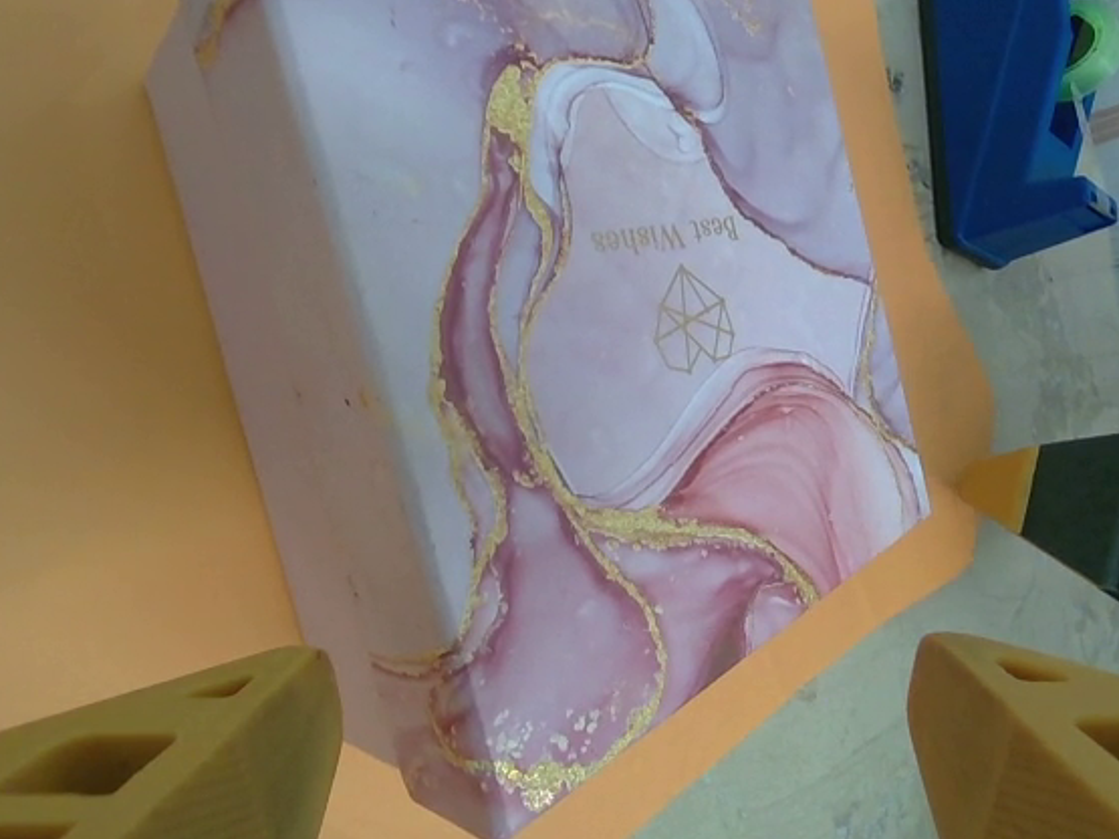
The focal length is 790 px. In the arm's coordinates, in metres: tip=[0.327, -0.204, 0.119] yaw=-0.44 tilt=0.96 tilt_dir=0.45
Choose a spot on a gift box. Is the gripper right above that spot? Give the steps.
Gift box: at (519, 188)
Spot straight below the gripper: (468, 651)
Error right in the image ≈ 0.003 m
Error up in the image ≈ 0.076 m
Image right, in the arm's axes = (cos(yaw), sin(yaw)) = (cos(-0.44), sin(-0.44)) = (0.905, -0.426)
Image up, in the arm's axes = (-sin(yaw), cos(yaw)) = (0.426, 0.905)
Move = error right * image right + error up * image up = 0.003 * (0.905, -0.426) + 0.076 * (0.426, 0.905) = (0.035, 0.068) m
New position = tip + move = (0.327, -0.204) + (0.035, 0.068) = (0.362, -0.136) m
Length of the move = sqrt(0.035^2 + 0.068^2) = 0.076 m
Lined up (within 0.02 m)? 0.076 >= 0.02, so no
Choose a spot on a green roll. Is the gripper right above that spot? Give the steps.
Green roll: at (1099, 43)
Spot straight below the gripper: (468, 651)
Error right in the image ≈ 0.322 m
Error up in the image ≈ 0.261 m
Image right, in the arm's axes = (cos(yaw), sin(yaw)) = (cos(-0.44), sin(-0.44)) = (0.905, -0.426)
Image up, in the arm's axes = (-sin(yaw), cos(yaw)) = (0.426, 0.905)
Move = error right * image right + error up * image up = 0.322 * (0.905, -0.426) + 0.261 * (0.426, 0.905) = (0.403, 0.099) m
New position = tip + move = (0.327, -0.204) + (0.403, 0.099) = (0.730, -0.105) m
Length of the move = sqrt(0.403^2 + 0.099^2) = 0.415 m
Lined up (within 0.02 m)? 0.415 >= 0.02, so no
